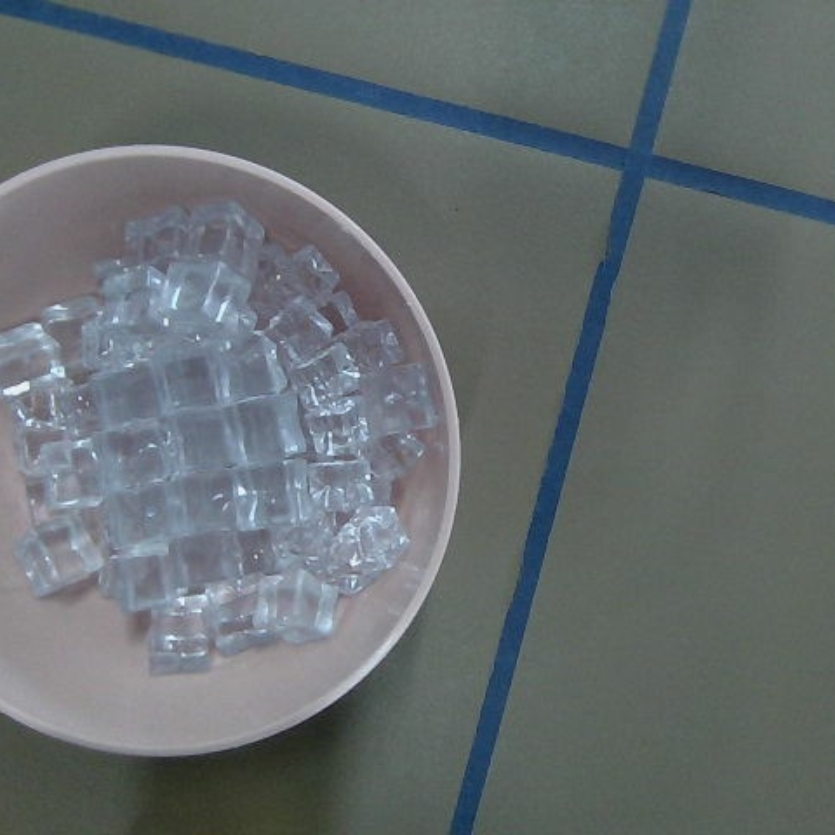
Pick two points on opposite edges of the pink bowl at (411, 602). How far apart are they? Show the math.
Physical span ≈ 19.9 cm
Edge pixels: (187, 148), (187, 754)
Span in the image = 754 - 148 = 606 px
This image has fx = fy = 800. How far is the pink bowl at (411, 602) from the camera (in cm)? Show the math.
Distance from the camera = focal length · physical span / span in the image = 800 · 19.9 / 606 = 26.3 cm
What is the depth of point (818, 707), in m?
0.363
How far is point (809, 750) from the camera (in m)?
0.364
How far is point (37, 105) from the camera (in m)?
0.353
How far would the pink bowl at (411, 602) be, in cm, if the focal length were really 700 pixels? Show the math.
Distance from the camera = focal length · physical span / span in the image = 700 · 19.9 / 606 = 23.0 cm
